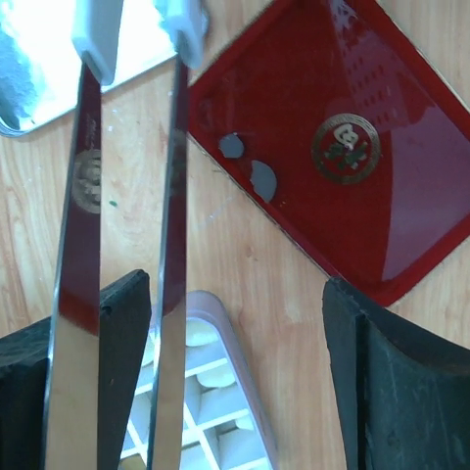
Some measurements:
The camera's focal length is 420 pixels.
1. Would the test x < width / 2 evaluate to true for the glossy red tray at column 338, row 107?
no
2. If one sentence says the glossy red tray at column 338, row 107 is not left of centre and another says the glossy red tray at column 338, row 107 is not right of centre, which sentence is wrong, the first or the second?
the second
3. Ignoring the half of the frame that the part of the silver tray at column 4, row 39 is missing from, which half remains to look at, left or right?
left
